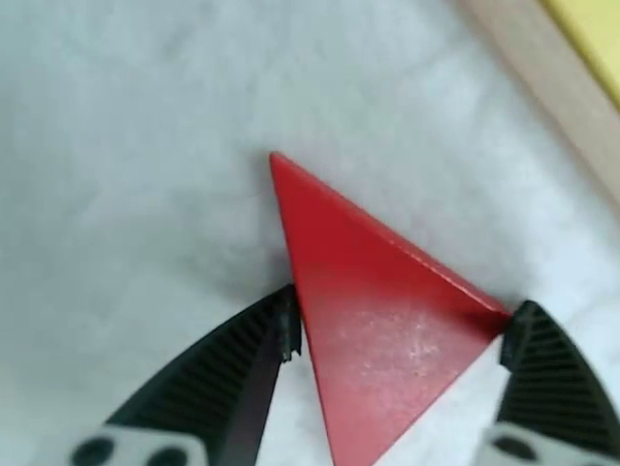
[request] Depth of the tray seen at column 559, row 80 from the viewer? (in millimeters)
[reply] around 97 mm
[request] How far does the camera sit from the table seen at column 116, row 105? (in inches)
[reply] around 4.1 in
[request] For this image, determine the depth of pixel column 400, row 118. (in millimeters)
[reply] around 104 mm
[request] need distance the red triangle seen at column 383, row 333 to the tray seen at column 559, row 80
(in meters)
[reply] around 0.070 m
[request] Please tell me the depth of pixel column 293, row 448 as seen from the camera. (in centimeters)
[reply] around 14.1 cm
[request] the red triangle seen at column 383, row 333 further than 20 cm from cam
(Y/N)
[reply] N
